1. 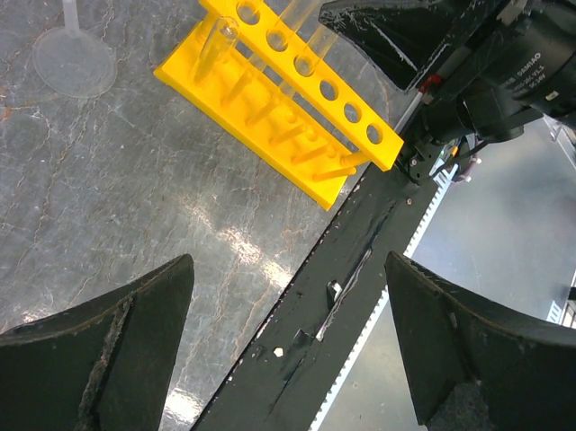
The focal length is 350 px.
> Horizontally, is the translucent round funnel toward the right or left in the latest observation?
Left.
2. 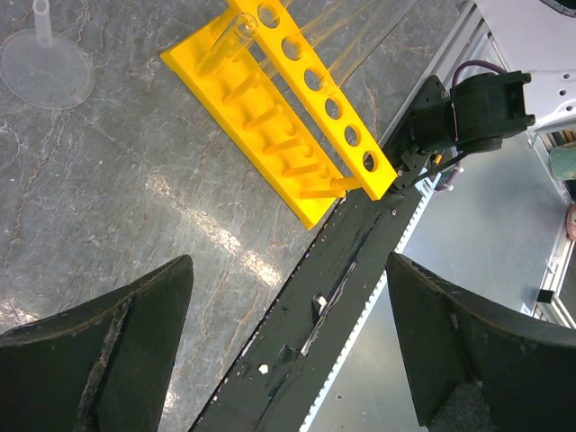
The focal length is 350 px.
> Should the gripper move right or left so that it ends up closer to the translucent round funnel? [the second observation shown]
Left.
